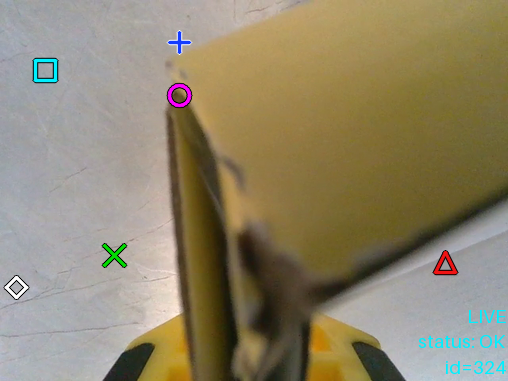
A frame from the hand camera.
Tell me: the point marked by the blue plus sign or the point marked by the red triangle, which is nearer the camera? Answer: point marked by the blue plus sign
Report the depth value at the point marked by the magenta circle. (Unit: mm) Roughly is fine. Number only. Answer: 113
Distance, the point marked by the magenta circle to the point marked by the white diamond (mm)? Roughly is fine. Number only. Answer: 104
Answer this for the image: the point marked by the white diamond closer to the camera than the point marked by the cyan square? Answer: no
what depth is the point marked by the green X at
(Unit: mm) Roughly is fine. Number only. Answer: 131
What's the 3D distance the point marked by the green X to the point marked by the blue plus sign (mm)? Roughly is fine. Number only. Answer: 89
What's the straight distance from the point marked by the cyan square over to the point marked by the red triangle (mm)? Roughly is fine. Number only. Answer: 210
